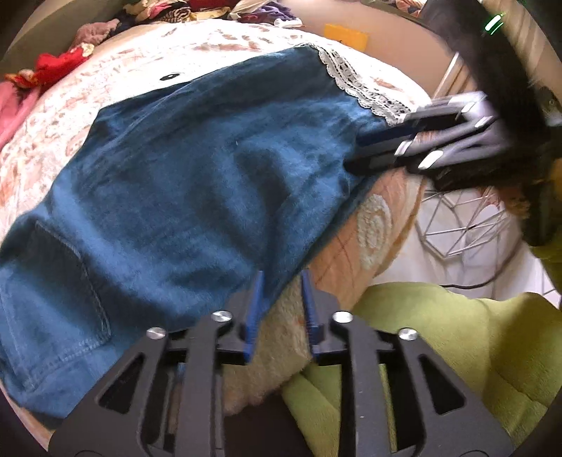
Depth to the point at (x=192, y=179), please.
Close to 5.5 inches.
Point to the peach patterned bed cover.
(x=372, y=225)
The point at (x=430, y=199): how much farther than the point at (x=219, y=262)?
Depth difference is 26.6 inches.
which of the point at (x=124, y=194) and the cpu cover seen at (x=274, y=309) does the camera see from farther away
I can't see the cpu cover here.
